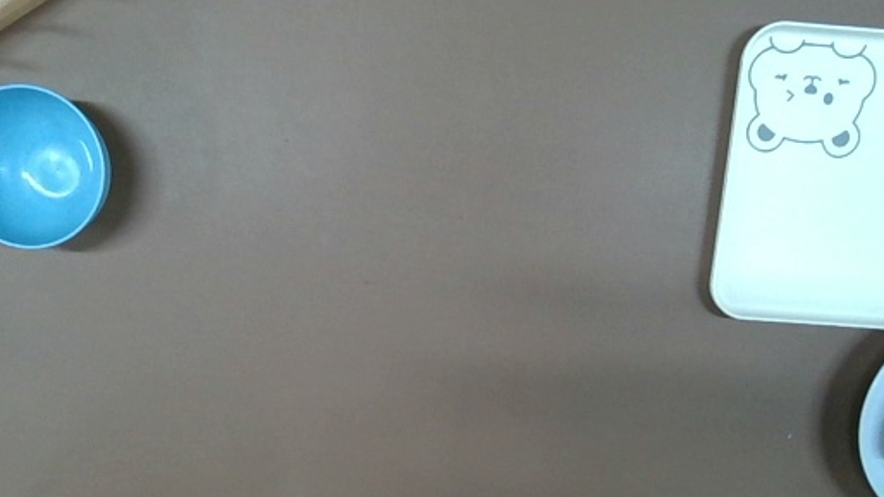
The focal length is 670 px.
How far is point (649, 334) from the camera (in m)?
0.630
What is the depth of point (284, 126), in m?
0.600
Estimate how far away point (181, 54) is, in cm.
59.1
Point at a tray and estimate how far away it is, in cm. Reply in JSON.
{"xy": [829, 222], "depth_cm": 61.5}
